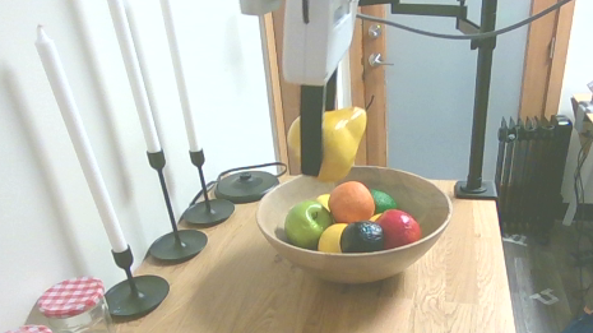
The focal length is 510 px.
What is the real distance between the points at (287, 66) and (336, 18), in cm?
7.9
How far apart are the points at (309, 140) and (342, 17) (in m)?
0.121
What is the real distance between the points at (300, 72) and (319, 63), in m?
0.018
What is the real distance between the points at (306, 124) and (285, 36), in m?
0.102
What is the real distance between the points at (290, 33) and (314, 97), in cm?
7.9
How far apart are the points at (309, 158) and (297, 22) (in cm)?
14.8
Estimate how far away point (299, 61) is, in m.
0.408
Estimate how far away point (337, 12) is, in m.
0.453
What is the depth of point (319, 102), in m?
0.472
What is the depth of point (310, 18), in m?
0.394
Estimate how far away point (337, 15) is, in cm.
45.6
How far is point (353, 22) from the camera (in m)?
0.563
